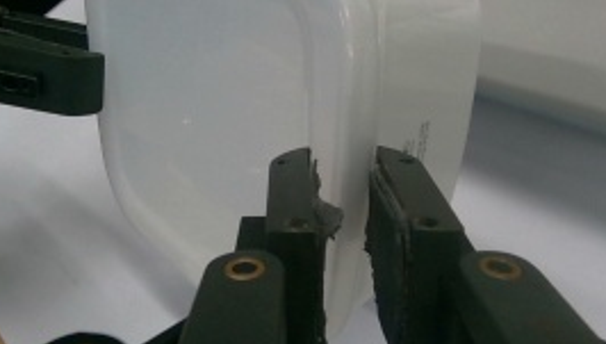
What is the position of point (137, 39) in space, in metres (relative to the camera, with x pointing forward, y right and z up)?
(0.163, -0.055, 0.044)

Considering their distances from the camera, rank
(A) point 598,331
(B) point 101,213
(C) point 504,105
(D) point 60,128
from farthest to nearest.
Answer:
1. (D) point 60,128
2. (B) point 101,213
3. (C) point 504,105
4. (A) point 598,331

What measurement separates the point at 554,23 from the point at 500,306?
21.7 centimetres

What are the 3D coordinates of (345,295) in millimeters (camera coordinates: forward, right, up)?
(124, 11, -31)

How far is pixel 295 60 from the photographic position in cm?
11.3

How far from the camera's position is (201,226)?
17.3 cm

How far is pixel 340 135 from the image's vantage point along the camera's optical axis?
0.102 meters

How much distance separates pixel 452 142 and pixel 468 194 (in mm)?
58

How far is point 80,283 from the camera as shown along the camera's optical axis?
10.29 inches

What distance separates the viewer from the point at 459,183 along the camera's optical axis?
22.3 centimetres

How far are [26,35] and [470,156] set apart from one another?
0.192 m

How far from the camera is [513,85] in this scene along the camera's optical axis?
0.734ft

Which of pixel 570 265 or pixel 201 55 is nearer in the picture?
pixel 201 55

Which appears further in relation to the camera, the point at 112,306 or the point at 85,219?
the point at 85,219

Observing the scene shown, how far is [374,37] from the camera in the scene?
0.098m

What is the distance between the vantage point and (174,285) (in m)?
0.243

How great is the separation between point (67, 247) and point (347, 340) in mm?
173

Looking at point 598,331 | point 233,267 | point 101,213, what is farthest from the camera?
point 101,213

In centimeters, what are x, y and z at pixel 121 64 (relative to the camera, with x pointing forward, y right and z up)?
(17.1, -6.3, 3.7)

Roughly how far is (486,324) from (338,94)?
0.054 meters

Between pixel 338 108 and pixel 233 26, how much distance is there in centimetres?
4.5

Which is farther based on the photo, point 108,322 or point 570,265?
point 108,322

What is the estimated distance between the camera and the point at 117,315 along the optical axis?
0.243 metres
